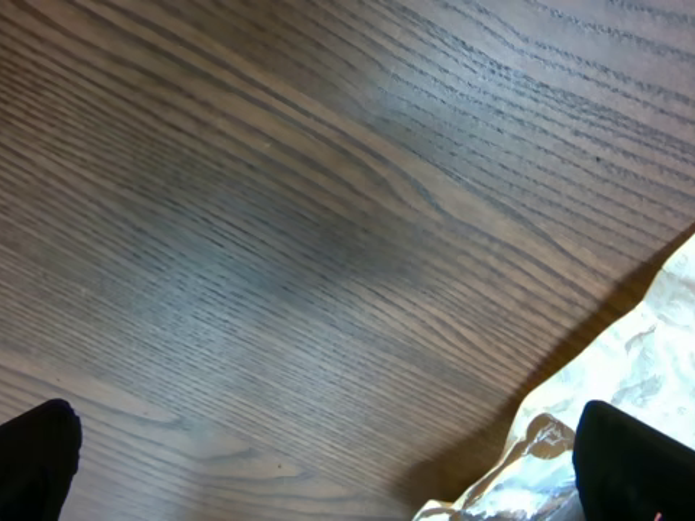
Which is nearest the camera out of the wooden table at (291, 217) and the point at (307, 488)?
the wooden table at (291, 217)
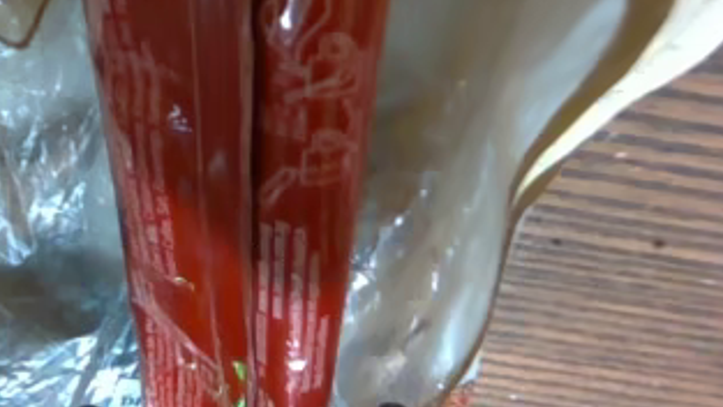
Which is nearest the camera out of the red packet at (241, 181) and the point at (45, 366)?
the red packet at (241, 181)
